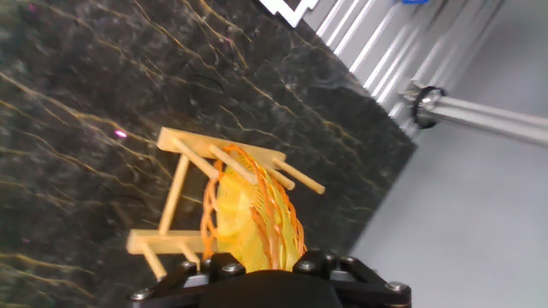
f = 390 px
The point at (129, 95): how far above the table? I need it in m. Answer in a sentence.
Its height is 0.000m.
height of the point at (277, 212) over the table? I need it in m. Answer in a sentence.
It's 0.152m up.
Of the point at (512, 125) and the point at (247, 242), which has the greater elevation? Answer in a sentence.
It's the point at (512, 125).
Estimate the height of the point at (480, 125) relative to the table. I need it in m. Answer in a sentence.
It's 0.115m up.
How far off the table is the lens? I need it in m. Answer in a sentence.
The camera is at 0.379m.
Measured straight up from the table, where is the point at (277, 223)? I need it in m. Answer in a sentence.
It's 0.161m up.
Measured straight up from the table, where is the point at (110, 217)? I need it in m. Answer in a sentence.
It's 0.000m up.
